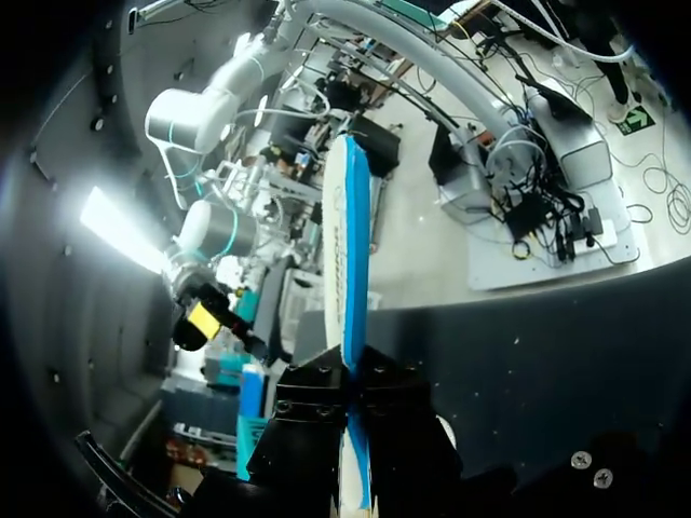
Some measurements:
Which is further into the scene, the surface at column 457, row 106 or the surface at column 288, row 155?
surface at column 288, row 155
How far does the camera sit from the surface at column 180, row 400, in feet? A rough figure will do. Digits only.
4
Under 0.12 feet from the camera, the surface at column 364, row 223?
No
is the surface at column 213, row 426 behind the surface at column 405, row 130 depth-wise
No
